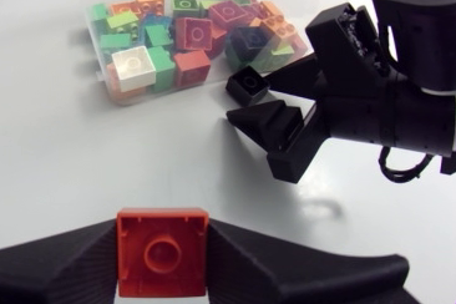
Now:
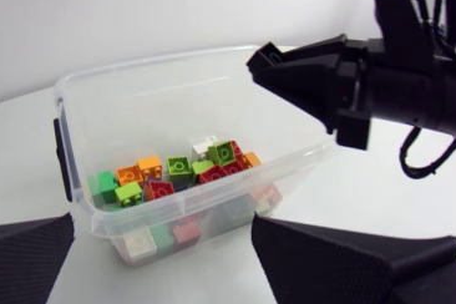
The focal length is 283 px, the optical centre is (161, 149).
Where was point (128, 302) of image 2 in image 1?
[113, 148]
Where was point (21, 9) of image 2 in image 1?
out of view
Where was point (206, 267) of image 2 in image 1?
[216, 111]
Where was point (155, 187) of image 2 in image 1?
[155, 18]
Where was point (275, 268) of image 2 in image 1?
on the gripper
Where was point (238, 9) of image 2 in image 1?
out of view
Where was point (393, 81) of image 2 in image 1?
moved
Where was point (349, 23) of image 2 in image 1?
out of view
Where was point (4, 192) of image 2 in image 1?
out of view
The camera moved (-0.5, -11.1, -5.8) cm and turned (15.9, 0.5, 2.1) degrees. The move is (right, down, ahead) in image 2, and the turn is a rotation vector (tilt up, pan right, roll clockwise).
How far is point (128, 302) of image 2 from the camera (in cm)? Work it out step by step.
Match in image 1: (113, 148)
Lens distortion: too large to triangulate
Estimated depth: about 29.6 cm
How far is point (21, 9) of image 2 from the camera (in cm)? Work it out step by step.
Match in image 1: out of view, so can't triangulate
Estimated depth: about 43.2 cm
